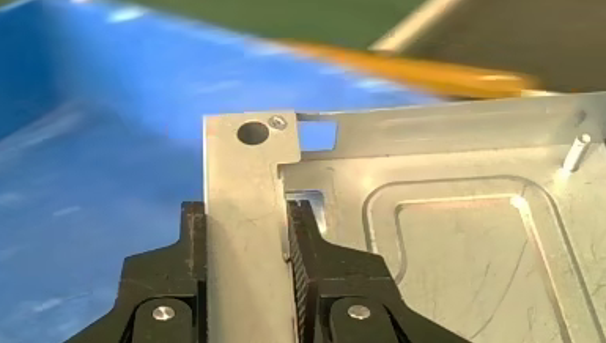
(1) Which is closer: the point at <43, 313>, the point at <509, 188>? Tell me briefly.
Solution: The point at <509, 188> is nearer the lens.
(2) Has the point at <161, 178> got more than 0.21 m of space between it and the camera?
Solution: yep
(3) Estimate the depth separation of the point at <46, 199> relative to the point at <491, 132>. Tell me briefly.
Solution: My estimate is 0.208 m.
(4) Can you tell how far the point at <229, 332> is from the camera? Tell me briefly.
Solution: Around 0.145 m.
